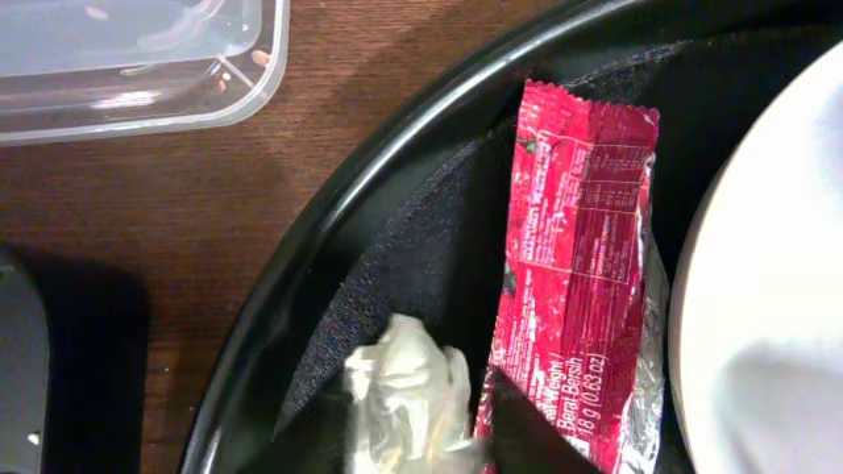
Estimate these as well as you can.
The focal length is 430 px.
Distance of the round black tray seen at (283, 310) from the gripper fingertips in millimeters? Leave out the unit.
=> 44
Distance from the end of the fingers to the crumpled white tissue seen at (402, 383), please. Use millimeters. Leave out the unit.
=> 4
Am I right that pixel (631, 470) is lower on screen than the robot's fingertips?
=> yes
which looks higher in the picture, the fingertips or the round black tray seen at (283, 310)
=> the round black tray seen at (283, 310)
